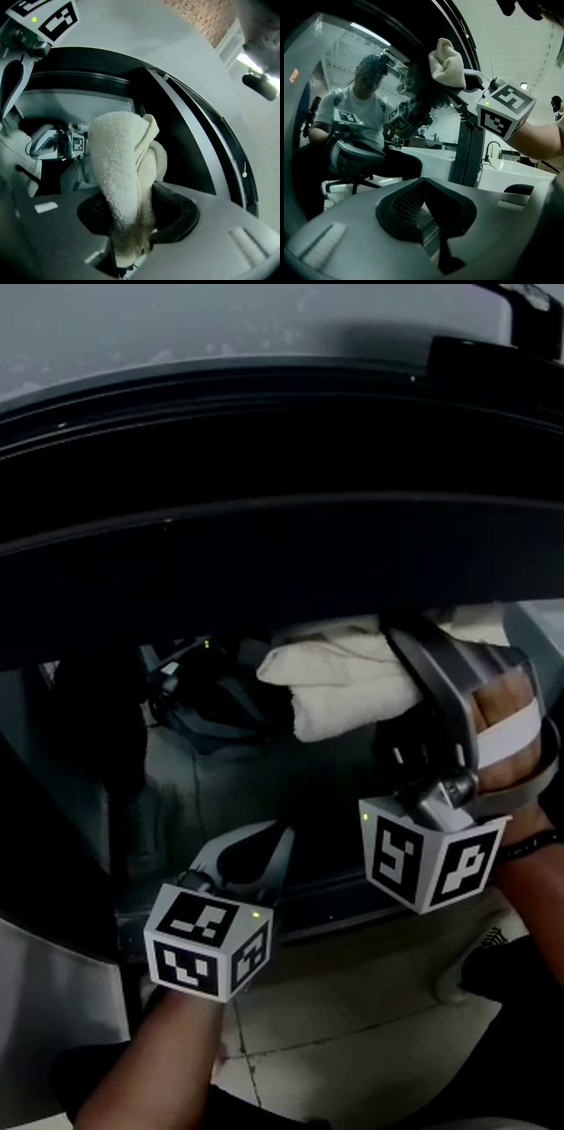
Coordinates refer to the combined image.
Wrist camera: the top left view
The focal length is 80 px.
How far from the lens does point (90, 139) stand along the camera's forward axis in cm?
7.8

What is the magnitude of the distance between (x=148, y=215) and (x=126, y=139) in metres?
0.092

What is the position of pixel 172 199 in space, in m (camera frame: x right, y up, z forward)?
(0.030, -0.056, 0.065)

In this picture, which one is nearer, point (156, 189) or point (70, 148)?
point (156, 189)

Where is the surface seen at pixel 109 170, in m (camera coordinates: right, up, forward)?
(-0.027, -0.027, 0.068)

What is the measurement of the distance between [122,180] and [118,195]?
1.5 cm

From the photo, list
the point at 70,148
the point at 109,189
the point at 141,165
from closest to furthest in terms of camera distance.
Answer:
the point at 109,189 → the point at 141,165 → the point at 70,148

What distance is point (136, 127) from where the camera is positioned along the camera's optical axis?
90 mm

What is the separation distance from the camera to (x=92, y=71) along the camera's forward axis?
260 mm

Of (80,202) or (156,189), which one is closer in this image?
(80,202)

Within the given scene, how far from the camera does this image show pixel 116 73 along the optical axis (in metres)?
0.294

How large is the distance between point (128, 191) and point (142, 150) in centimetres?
4.7

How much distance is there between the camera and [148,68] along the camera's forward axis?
291mm

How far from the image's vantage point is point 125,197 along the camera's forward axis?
67mm

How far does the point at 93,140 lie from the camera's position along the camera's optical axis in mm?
77

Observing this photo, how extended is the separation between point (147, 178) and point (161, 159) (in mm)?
28

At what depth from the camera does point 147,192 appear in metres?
0.086

